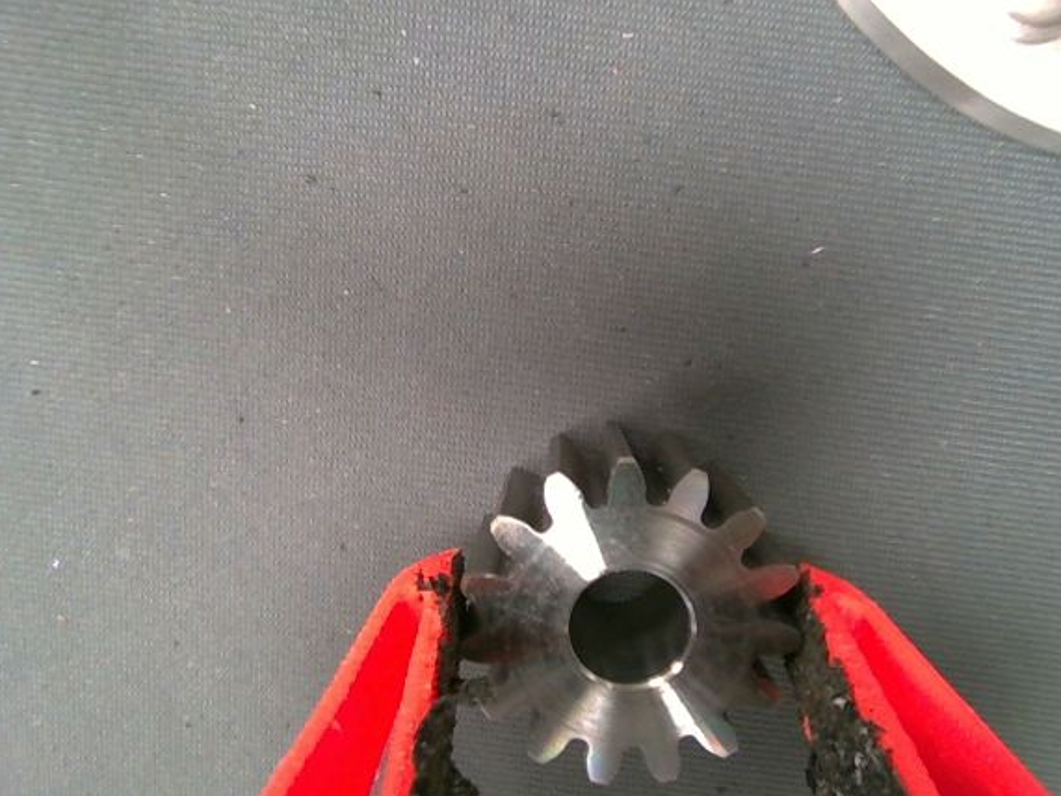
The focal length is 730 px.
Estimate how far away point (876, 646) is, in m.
0.080
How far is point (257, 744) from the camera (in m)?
0.122
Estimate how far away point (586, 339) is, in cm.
11.2
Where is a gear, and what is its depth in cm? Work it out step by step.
Position in the image: (623, 631)
Endpoints: (572, 739), (697, 467)
Span in the image = √((697 - 572)² + (739 - 467)²) = 299 px
True span ≈ 3.6 cm
Distance = focal length × true span / span in the image = 730 × 3.6 / 299 = 8.8 cm
